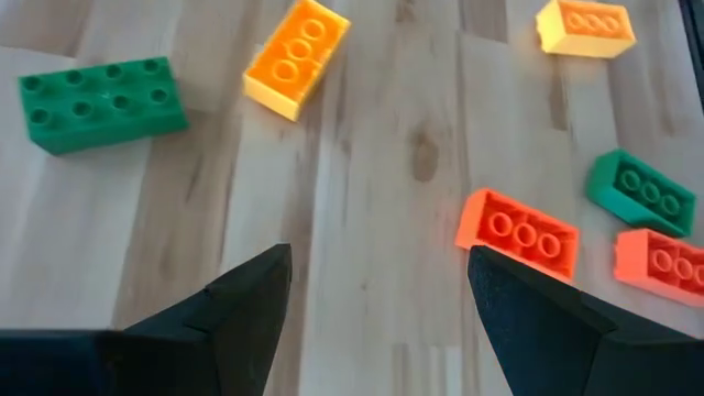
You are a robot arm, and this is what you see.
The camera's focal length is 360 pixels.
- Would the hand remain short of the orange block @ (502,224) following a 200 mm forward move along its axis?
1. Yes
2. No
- 2
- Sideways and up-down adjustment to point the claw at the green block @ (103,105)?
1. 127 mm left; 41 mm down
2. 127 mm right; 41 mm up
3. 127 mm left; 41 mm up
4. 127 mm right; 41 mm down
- 3
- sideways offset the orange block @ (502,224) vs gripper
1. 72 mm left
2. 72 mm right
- 2
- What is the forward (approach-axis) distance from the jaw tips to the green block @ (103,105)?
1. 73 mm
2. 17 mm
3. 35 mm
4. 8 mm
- 1
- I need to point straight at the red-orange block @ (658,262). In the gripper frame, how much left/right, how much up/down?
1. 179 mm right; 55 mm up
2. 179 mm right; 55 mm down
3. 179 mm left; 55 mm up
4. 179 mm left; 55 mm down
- 2
